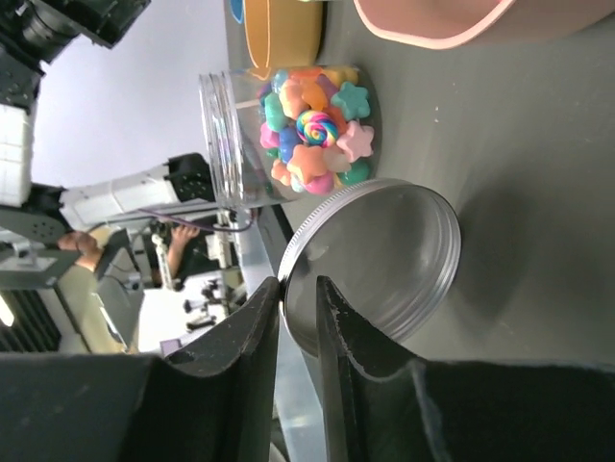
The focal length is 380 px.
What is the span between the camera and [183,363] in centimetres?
6.9

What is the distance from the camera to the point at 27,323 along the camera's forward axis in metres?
2.455

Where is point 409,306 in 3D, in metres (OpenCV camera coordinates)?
(0.046, 0.032, 0.167)

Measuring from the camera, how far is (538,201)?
0.126 metres

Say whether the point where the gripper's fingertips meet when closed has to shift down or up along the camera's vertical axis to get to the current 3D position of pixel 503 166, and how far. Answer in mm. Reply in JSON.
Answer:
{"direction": "up", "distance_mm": 45}

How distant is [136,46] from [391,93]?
830 millimetres

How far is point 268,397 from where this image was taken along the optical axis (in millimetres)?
110

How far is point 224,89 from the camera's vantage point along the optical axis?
0.808 feet

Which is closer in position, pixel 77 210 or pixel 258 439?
pixel 258 439

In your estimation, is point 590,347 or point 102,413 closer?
point 102,413

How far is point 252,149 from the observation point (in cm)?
25.5

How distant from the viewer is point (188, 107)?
942mm

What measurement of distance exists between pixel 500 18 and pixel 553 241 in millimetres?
74

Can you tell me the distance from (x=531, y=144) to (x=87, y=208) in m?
0.740

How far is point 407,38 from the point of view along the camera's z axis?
11.6cm

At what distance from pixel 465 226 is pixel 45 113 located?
1.020 metres

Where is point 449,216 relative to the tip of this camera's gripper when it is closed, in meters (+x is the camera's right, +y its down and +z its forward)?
(0.061, -0.027, 0.002)

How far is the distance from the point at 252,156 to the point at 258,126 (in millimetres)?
20

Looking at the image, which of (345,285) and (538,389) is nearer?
(538,389)

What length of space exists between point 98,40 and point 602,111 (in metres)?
0.536

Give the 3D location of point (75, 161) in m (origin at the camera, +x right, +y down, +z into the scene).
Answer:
(-0.593, -0.186, 0.953)

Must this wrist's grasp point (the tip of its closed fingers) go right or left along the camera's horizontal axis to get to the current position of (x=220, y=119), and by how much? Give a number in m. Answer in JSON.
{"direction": "left", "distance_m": 0.054}

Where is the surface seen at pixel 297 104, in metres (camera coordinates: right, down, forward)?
(-0.006, -0.077, 0.225)

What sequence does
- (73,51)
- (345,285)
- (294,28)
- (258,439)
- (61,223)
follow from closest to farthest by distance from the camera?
(258,439) → (345,285) → (294,28) → (61,223) → (73,51)

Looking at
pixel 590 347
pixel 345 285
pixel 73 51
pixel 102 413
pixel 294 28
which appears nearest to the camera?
pixel 102 413

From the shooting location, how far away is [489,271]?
15.5 cm

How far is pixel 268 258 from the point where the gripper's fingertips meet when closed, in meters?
0.533
